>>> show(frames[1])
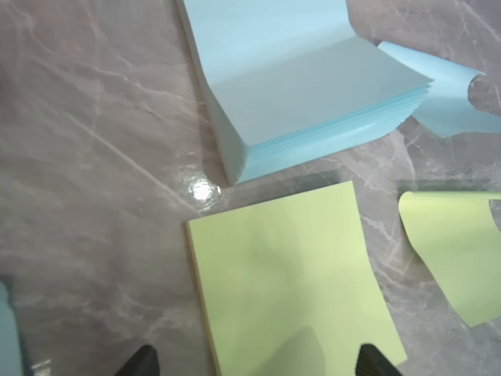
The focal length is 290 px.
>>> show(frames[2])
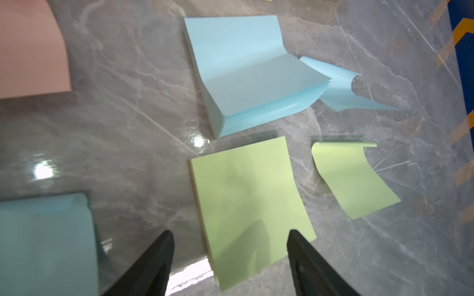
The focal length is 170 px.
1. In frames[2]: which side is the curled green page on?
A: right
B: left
A
